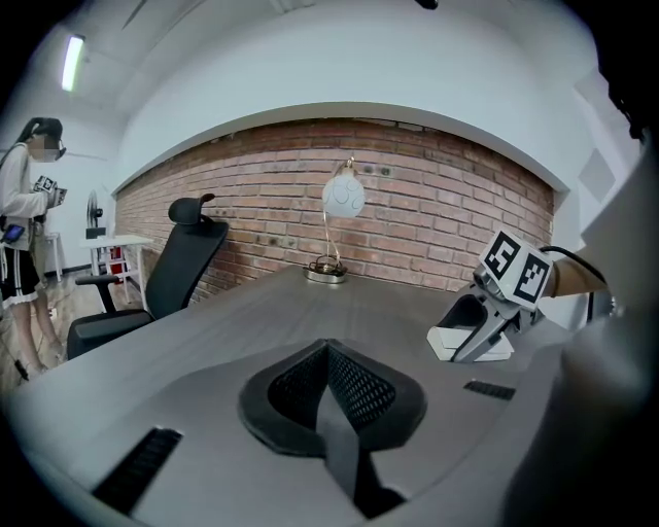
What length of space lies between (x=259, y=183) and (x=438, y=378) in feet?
2.901

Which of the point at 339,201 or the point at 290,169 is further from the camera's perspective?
the point at 290,169

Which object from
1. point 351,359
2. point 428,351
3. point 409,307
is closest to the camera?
point 351,359

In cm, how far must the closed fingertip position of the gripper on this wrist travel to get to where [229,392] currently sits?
12.8

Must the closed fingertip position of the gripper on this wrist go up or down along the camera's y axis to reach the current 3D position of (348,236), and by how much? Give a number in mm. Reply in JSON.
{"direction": "up", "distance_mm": 167}

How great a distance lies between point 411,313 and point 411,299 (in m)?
0.113

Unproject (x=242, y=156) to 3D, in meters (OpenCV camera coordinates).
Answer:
(-0.441, -0.569, 0.671)

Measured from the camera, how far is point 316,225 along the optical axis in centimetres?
64.6

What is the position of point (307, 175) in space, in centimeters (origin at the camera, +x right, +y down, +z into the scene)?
(-8.0, -38.5, 62.0)

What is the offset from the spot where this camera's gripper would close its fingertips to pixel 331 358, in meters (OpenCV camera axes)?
(-0.004, 0.012, -0.012)

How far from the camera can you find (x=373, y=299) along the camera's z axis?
413 mm

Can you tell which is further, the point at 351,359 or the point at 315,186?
the point at 315,186

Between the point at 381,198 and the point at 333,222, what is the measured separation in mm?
220

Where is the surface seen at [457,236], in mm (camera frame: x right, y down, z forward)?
(543, -115, 524)

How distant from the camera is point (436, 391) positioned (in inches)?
5.16

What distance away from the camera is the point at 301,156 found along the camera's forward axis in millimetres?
611

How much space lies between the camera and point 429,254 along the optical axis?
56.2 centimetres

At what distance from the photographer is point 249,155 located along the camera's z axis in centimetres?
66.2

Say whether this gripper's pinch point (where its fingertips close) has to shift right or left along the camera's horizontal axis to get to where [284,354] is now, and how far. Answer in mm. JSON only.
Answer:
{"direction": "left", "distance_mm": 62}

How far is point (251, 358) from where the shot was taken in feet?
0.543

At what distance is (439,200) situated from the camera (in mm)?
520

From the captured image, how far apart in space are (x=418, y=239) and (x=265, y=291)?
0.580 m

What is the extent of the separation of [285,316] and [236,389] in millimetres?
160

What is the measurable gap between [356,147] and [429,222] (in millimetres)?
431

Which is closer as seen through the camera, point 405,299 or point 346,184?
point 346,184

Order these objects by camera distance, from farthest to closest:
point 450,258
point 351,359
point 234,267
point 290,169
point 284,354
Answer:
point 234,267 → point 290,169 → point 450,258 → point 284,354 → point 351,359

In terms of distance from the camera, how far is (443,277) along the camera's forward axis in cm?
56.1
